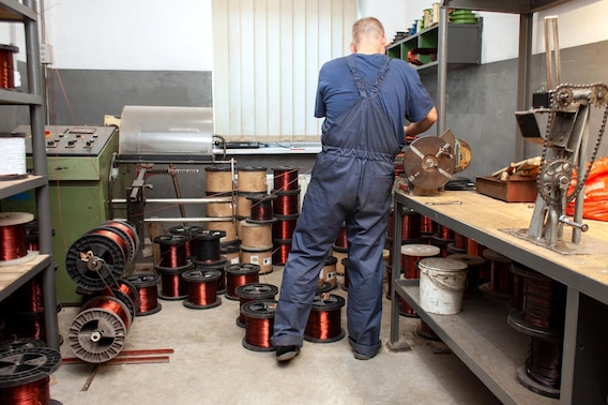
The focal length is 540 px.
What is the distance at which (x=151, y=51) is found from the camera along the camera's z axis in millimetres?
5897

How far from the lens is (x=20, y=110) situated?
462cm

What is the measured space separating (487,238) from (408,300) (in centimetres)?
109

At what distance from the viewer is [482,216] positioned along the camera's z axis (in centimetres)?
233

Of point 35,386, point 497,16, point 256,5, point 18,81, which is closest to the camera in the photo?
point 35,386

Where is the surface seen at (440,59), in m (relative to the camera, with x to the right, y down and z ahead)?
(0.93, -0.97, 3.64)

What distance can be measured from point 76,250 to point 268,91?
3.61 meters

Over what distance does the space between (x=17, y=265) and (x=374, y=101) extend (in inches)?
77.0

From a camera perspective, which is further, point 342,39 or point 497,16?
point 342,39

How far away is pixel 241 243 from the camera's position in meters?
4.71

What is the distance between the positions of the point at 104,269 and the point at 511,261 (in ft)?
6.95

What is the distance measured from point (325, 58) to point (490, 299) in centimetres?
392

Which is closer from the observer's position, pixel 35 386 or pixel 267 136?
pixel 35 386

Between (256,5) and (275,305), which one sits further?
(256,5)

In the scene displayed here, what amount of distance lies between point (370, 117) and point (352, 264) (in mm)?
814

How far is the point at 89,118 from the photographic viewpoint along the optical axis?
19.2 ft

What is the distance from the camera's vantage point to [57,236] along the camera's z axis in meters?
3.84

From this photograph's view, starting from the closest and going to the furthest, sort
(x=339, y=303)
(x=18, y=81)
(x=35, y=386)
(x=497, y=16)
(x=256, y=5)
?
(x=35, y=386) → (x=18, y=81) → (x=339, y=303) → (x=497, y=16) → (x=256, y=5)

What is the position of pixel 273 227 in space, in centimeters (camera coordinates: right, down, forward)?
(-27, 22, 478)

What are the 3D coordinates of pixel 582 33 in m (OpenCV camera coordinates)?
(1.58, -0.96, 3.03)

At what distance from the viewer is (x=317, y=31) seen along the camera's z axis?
6.05 metres

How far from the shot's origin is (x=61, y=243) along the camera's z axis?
12.6 feet

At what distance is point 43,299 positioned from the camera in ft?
9.54
